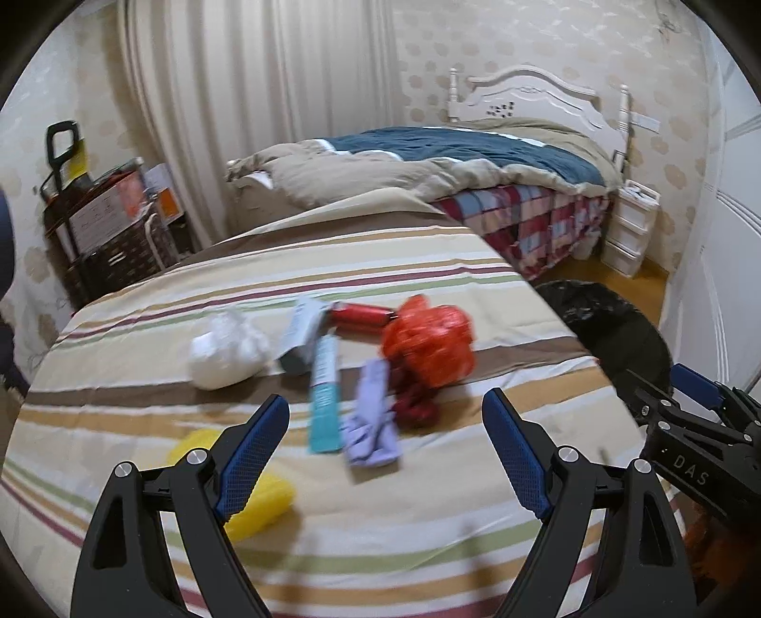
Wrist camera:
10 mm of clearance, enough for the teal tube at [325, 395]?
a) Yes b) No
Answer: b
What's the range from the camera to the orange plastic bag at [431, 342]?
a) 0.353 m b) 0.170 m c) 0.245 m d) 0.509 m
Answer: b
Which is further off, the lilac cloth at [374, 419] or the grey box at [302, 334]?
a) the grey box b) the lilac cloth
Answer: a
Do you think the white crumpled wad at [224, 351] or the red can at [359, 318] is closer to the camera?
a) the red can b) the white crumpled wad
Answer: b
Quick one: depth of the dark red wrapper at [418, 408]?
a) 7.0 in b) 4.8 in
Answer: a
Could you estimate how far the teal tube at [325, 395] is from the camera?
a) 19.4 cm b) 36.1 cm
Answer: a
